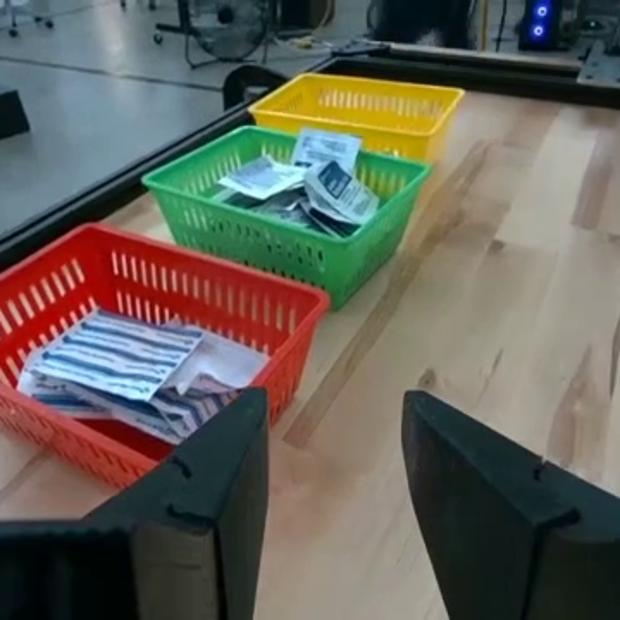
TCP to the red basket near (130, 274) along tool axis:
20 cm
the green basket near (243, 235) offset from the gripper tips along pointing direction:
23 cm
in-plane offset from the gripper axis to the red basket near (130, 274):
left 10 cm and down 3 cm
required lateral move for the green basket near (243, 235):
left
